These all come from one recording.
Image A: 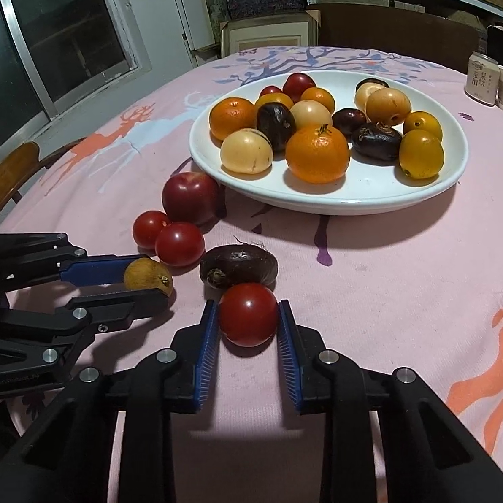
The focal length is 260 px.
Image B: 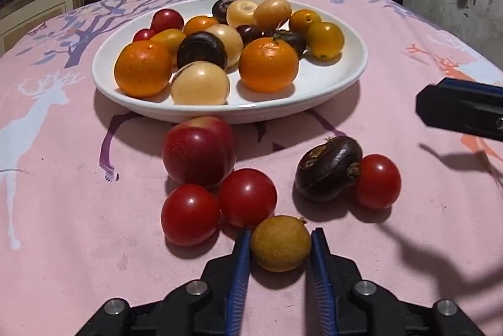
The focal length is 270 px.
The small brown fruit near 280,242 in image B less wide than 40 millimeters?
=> yes
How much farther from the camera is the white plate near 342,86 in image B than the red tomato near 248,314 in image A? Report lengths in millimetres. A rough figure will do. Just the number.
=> 64
